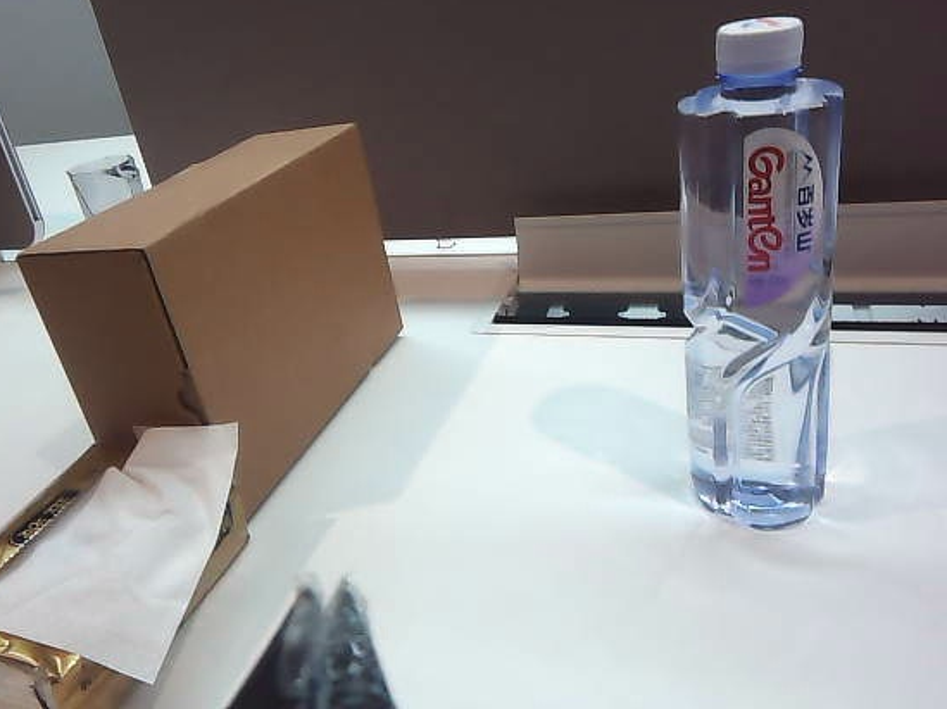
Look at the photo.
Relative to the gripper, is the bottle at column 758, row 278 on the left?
Nope.
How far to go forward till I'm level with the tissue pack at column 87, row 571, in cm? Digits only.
17.1
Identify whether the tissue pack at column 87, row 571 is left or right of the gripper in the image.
left
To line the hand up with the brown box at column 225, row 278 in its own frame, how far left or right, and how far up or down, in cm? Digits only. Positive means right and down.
(-9.6, 13.6)
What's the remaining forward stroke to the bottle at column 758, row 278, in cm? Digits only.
22.4
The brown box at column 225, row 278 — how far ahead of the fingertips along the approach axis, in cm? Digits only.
30.5
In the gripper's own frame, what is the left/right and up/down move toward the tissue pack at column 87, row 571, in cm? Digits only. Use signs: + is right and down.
(-13.7, 21.0)
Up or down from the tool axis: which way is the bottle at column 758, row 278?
down
